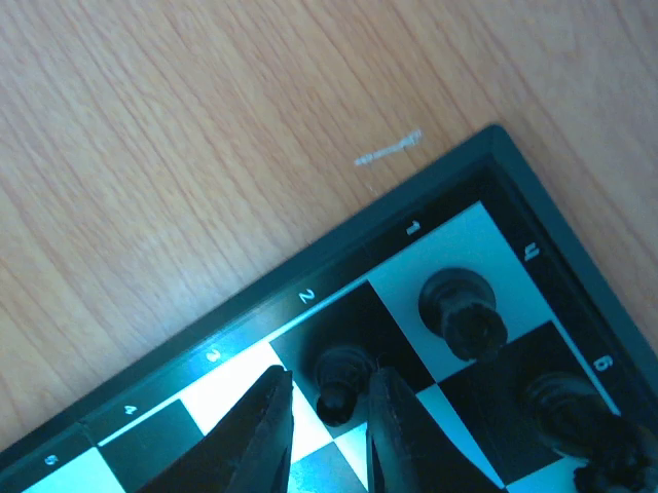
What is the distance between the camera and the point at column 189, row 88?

11.9 cm.

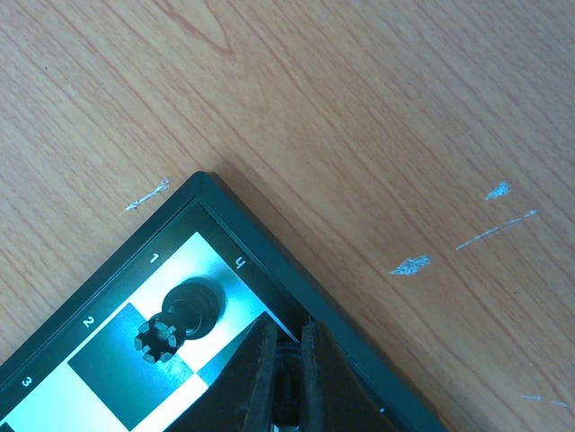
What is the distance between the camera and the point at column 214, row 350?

11.2 cm.

